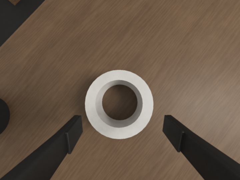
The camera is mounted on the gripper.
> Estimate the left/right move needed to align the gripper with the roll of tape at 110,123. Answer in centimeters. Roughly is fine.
2 left
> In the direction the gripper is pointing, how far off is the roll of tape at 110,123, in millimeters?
45
